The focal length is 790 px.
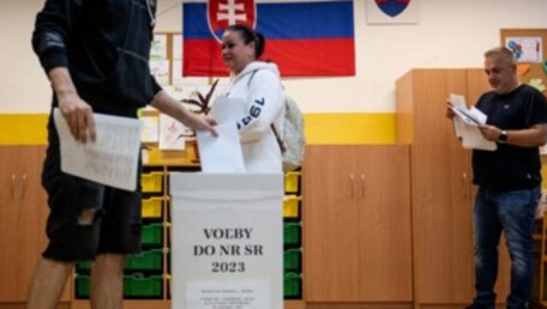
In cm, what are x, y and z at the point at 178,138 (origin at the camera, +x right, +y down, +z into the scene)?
(-66, -11, 542)

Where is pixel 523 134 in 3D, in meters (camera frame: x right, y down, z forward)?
(1.32, -0.11, 4.31)

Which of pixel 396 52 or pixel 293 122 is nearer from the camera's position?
pixel 293 122

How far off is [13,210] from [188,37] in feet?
5.57

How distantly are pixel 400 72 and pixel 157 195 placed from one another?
1.95 m

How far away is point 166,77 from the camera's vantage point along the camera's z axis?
5.50 metres

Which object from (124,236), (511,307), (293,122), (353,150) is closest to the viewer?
(124,236)

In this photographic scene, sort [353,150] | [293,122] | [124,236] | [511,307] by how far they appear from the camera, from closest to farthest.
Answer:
[124,236], [293,122], [511,307], [353,150]

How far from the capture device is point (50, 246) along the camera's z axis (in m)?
2.05

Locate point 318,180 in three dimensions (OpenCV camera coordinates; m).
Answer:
(0.28, 0.16, 5.11)

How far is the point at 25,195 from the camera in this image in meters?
4.91

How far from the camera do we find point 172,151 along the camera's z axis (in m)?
5.42

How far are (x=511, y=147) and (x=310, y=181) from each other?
4.20 ft

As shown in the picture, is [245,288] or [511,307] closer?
[245,288]

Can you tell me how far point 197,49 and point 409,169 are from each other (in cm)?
167

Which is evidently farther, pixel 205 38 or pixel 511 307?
pixel 205 38

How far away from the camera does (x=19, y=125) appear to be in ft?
17.8

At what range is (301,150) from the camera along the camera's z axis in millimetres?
3523

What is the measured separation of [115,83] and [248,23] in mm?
3546

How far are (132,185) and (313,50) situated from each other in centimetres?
365

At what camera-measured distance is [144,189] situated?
5014 millimetres

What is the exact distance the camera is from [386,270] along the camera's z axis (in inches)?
201

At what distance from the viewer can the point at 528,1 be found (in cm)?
579
